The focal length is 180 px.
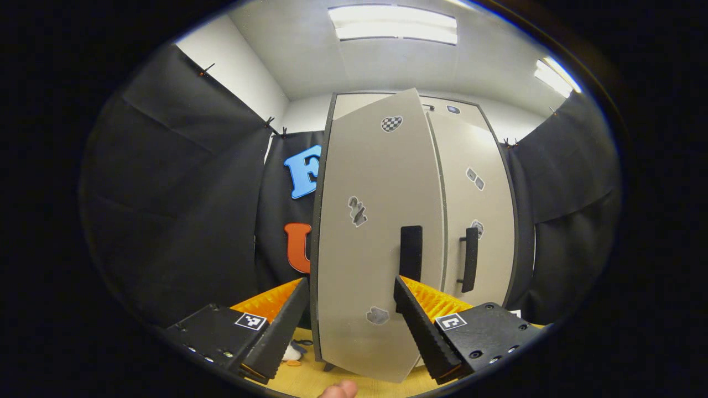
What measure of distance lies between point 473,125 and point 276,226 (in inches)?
41.29

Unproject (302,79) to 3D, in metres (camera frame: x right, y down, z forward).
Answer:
(-0.496, -1.368, 1.303)

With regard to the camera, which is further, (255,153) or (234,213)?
(255,153)

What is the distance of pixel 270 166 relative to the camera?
1.016 metres

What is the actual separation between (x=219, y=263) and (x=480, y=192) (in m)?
0.971

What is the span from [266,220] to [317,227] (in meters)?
0.677

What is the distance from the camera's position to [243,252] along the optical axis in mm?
750

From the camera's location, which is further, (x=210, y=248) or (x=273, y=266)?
(x=273, y=266)

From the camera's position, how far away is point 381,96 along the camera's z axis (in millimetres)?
467

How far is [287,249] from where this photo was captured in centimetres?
90.1

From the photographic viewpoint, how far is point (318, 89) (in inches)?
58.20

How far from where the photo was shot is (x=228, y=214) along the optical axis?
67.6 centimetres

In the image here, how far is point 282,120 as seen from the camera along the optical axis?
1.498 metres

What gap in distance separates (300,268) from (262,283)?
278 mm

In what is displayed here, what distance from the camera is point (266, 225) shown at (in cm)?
91.3

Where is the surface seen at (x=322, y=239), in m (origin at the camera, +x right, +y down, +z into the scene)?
(-0.068, 0.096, 0.379)

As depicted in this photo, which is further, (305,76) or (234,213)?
(305,76)

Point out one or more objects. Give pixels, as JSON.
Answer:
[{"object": "penguin", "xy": [287, 354]}]
